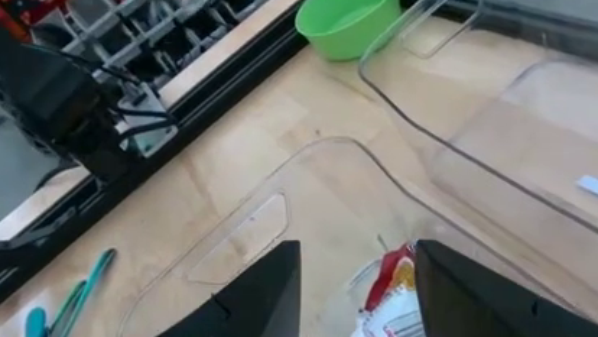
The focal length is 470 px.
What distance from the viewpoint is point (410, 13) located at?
49.8cm

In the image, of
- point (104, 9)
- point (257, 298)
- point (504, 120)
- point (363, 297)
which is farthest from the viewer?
point (104, 9)

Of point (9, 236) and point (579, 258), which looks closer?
point (579, 258)

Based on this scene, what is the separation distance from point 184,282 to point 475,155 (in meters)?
0.27

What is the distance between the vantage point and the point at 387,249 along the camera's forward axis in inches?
12.98

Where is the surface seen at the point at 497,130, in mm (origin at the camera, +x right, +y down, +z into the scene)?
(150, -28, 349)

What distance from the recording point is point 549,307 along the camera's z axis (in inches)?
2.72

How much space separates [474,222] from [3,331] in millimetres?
489

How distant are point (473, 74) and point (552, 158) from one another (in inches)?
4.71

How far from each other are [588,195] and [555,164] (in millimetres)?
33

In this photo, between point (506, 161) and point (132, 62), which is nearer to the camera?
point (506, 161)

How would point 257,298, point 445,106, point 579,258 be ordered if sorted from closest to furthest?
1. point 257,298
2. point 579,258
3. point 445,106

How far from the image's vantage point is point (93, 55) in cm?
199.8

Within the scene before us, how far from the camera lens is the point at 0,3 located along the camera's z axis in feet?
6.19

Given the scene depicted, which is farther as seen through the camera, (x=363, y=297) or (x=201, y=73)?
(x=201, y=73)

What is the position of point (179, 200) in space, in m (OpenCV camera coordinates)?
(-0.125, 0.034, 0.494)

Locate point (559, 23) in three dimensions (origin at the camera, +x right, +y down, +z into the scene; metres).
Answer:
(0.206, -0.114, 0.363)

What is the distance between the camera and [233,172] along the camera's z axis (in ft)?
1.58

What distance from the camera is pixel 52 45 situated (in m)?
1.95

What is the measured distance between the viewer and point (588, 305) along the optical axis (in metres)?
0.24

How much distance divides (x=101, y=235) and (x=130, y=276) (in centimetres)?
9.8

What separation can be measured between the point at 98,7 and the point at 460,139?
1949mm

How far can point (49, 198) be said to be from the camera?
24.49 inches
